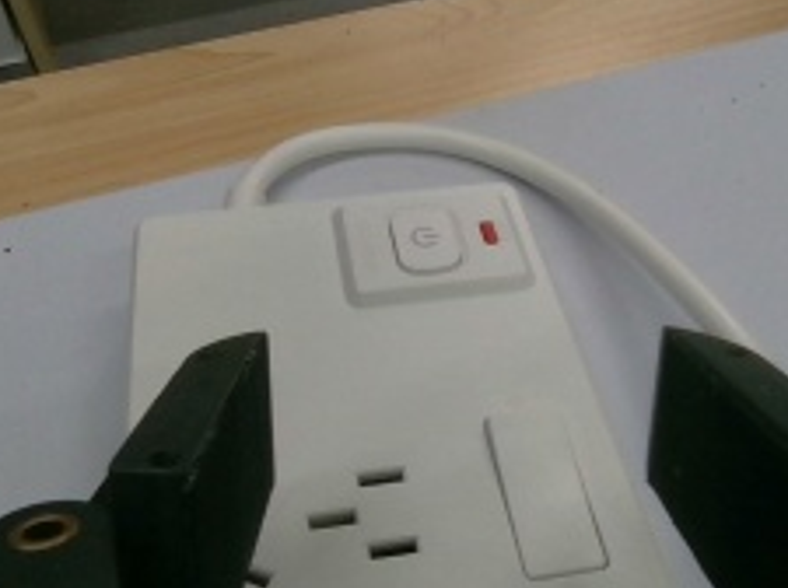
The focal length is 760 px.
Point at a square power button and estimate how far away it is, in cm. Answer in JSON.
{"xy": [429, 246], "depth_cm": 15.9}
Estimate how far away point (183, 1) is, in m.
1.47
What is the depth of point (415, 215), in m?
0.17
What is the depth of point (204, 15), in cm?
144.2
